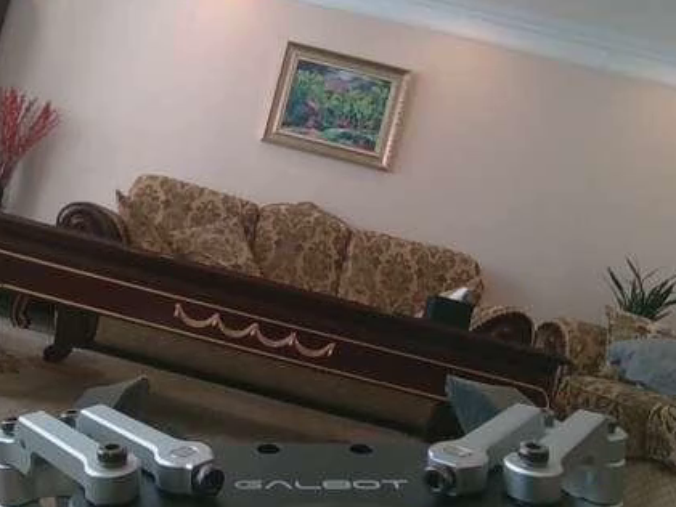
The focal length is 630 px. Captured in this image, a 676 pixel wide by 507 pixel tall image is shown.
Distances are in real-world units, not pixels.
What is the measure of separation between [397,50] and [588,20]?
3.732ft

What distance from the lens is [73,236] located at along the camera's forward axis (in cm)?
162.6

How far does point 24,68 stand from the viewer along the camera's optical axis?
3679 millimetres

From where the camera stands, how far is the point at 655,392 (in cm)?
214.3

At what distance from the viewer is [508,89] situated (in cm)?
394.5

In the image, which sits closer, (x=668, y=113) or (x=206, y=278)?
(x=206, y=278)

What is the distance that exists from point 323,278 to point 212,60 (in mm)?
1541

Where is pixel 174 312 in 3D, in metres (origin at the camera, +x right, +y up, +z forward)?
(-0.451, -0.161, 1.689)

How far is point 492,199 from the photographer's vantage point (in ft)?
12.753

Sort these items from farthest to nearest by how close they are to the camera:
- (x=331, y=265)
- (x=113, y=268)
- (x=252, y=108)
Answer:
(x=252, y=108)
(x=331, y=265)
(x=113, y=268)

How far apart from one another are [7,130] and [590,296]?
3581 mm

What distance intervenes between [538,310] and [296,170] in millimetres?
1638

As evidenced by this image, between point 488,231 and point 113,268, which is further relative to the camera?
point 488,231

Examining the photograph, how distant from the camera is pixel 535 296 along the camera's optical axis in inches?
152.04

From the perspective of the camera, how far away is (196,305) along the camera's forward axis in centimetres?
169.4

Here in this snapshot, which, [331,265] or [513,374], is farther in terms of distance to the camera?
[331,265]

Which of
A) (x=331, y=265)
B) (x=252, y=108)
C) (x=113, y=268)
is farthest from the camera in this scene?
(x=252, y=108)

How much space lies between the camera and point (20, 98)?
3.471m

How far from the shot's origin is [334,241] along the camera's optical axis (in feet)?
11.550

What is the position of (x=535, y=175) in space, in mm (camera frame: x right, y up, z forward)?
(1180, 472, 3921)

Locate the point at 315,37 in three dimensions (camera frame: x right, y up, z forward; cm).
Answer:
(-14.4, 133.6, 385.7)

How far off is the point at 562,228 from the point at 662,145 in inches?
32.03

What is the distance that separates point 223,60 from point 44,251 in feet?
8.036
